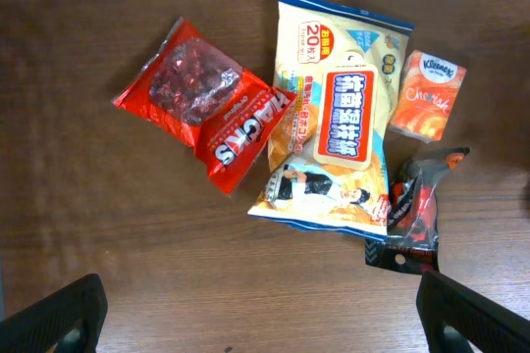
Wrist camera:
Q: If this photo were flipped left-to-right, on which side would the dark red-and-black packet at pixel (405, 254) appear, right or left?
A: left
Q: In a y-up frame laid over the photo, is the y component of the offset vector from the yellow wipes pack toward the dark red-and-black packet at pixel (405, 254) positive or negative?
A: negative
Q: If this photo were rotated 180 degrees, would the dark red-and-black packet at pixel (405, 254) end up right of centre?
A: no
